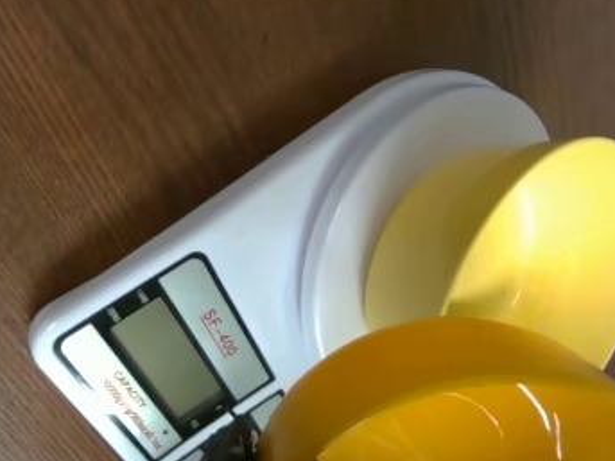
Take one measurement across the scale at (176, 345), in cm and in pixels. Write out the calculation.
True size ~ 19.2 cm
Edge pixels: (90, 422), (479, 80)
Size in pixels = sqrt((479 - 90)**2 + (422 - 80)**2) = 518 px
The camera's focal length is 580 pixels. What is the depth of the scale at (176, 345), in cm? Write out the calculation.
Distance = focal length * true size / size in pixels = 580 * 19.2 / 518 = 21.5 cm
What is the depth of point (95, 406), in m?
0.195
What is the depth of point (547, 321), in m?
0.250
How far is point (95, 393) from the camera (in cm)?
19.3
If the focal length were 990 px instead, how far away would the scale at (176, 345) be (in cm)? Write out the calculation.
Distance = focal length * true size / size in pixels = 990 * 19.2 / 518 = 36.7 cm
